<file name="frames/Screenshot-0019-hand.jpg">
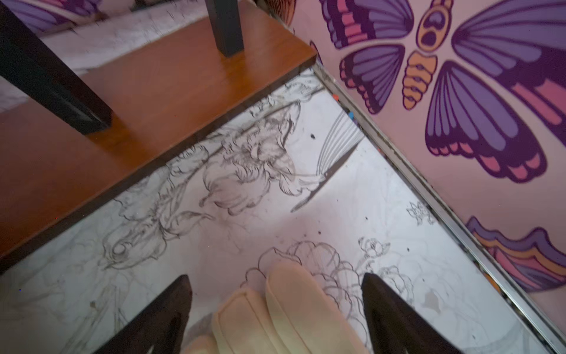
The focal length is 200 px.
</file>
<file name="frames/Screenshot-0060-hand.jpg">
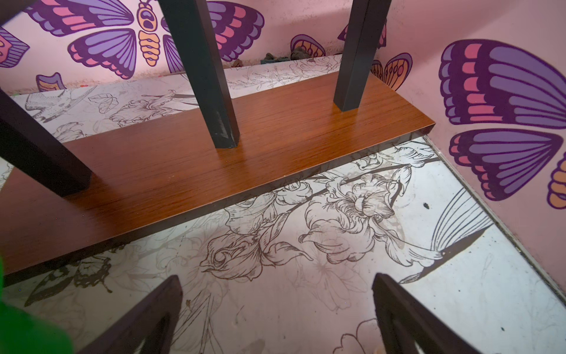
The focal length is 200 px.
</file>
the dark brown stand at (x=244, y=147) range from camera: 8.9 inches
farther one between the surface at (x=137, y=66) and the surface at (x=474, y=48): The surface at (x=137, y=66)
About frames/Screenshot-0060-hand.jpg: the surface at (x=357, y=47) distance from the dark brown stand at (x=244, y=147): 6.0 inches
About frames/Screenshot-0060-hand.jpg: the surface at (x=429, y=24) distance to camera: 10.8 inches
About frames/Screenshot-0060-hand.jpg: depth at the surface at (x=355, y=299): 5.9 inches
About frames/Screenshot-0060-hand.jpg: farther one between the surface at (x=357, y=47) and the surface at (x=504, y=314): The surface at (x=357, y=47)
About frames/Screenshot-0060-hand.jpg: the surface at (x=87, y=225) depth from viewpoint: 7.1 inches
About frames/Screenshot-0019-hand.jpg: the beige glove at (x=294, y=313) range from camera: 5.0 inches
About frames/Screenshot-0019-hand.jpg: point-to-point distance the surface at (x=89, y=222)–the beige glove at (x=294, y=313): 7.3 inches
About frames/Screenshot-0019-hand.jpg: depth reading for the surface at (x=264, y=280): 6.0 inches
